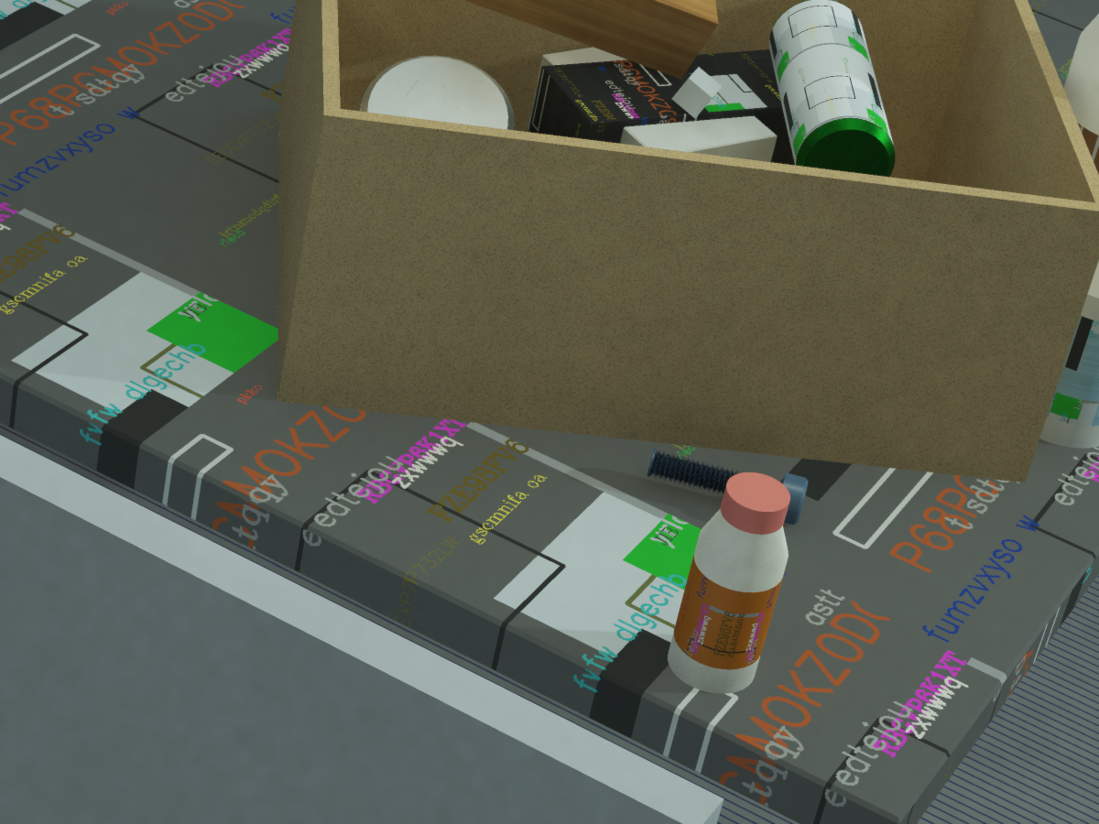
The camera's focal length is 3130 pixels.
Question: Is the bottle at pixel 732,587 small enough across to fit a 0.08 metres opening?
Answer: yes

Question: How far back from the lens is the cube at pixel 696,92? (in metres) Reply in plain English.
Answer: It's roughly 1.71 metres from the lens.

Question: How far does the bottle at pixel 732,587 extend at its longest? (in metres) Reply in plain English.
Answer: It measures roughly 0.11 metres.

